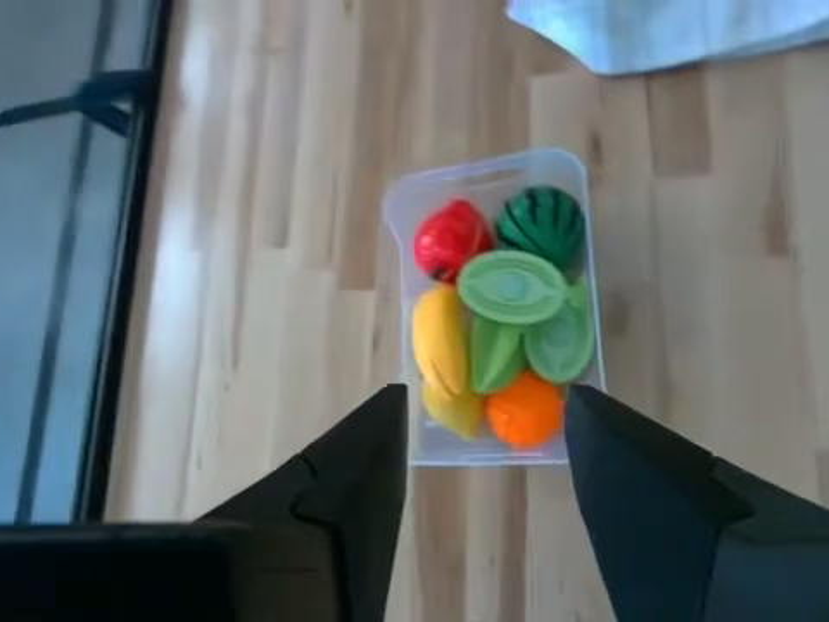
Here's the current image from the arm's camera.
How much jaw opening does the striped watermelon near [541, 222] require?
6.0 centimeters.

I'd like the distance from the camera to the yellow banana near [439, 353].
38.1 centimeters.

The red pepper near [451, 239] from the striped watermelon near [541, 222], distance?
6.7 centimeters.

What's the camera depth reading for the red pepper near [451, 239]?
40.3 centimeters.

